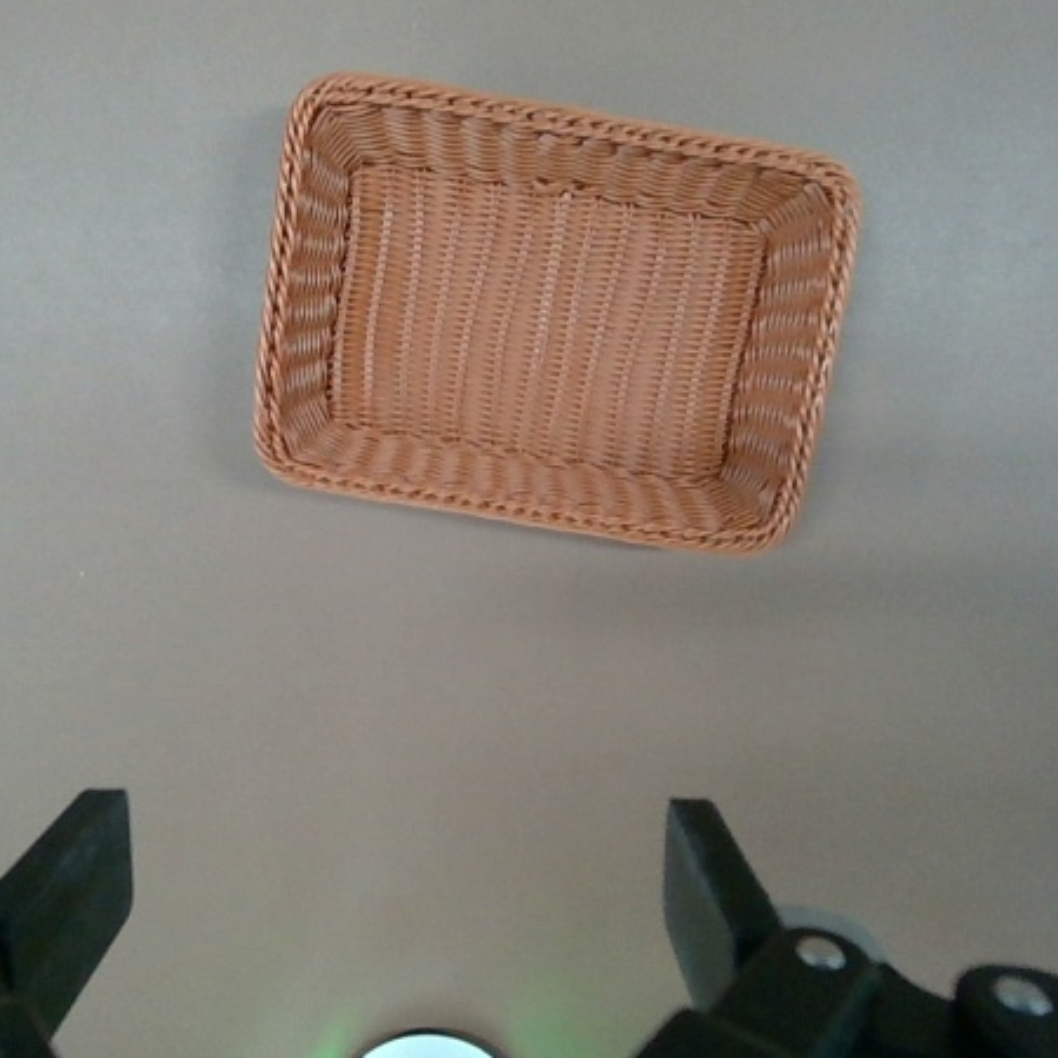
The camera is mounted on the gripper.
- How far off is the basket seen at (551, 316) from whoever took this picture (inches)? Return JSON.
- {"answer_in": 21.4}
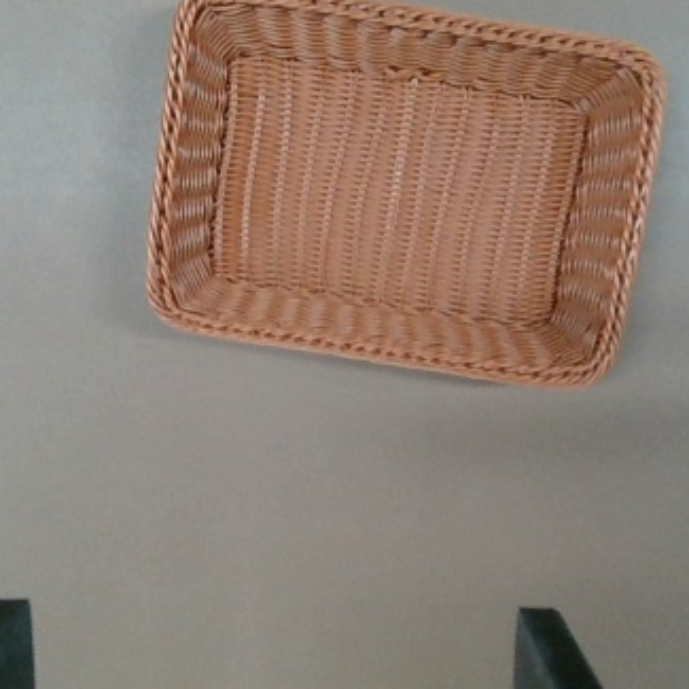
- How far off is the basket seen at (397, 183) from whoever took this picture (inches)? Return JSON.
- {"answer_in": 22.4}
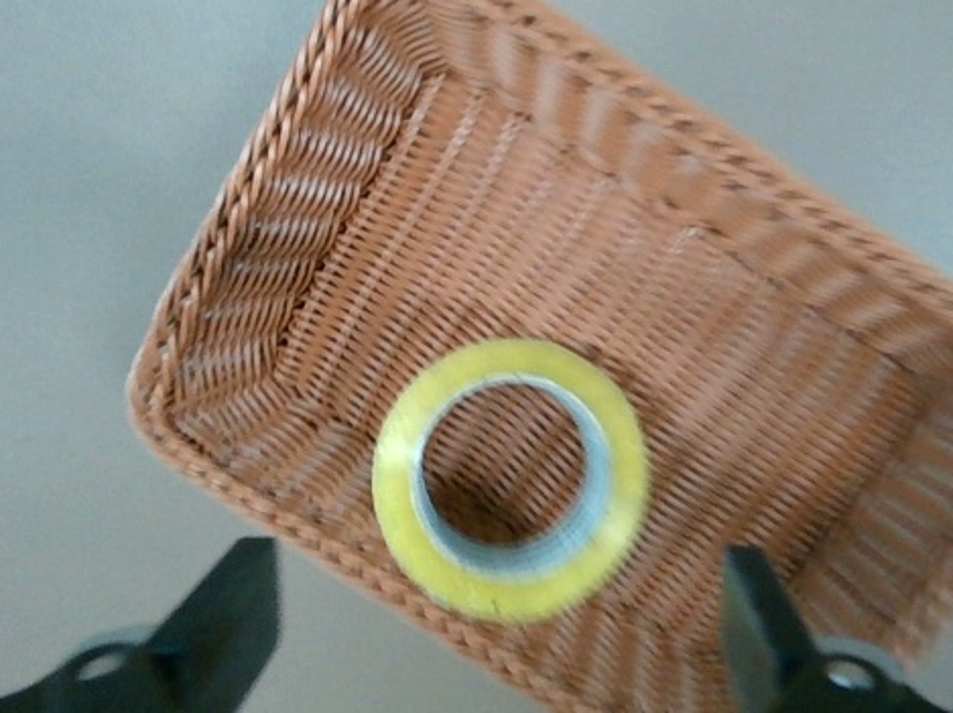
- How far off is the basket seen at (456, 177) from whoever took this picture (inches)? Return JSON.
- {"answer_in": 12.6}
